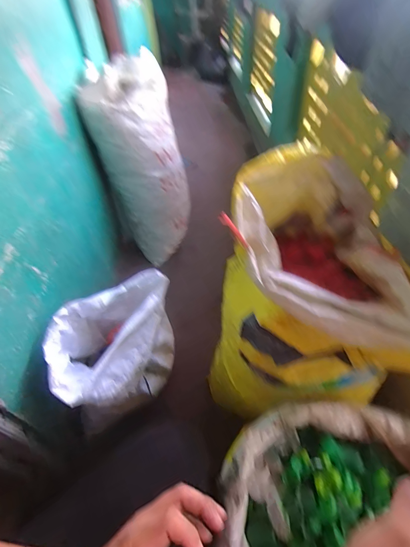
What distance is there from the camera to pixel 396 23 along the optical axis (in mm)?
603

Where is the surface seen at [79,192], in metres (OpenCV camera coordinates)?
(-0.494, -0.318, 1.182)

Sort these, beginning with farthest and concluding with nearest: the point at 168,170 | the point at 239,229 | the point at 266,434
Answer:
the point at 168,170, the point at 266,434, the point at 239,229

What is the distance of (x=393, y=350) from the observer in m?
0.406

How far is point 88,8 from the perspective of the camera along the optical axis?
121.6 centimetres

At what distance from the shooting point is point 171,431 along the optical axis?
1.016 m

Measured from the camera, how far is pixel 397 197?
2.340ft

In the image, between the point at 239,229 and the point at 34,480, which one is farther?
the point at 34,480

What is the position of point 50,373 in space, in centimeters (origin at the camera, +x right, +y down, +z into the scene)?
(-33.7, 21.9, 65.6)

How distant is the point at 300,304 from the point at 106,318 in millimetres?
689

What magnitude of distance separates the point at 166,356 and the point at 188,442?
0.295m

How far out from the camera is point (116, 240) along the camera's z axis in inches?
58.53

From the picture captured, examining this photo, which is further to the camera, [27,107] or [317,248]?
[27,107]

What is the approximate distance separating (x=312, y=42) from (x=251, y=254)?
1.219 meters

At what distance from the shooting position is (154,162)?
1.276m

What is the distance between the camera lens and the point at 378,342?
0.412 meters

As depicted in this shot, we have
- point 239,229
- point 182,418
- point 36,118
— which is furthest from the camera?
point 182,418

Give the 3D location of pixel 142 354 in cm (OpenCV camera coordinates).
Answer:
(-16.9, 22.0, 80.9)

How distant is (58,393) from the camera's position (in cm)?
64.2

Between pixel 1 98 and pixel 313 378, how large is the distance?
0.922 metres

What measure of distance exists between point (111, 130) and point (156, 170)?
230 mm

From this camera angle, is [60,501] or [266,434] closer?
[266,434]

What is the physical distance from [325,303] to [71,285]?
813 mm
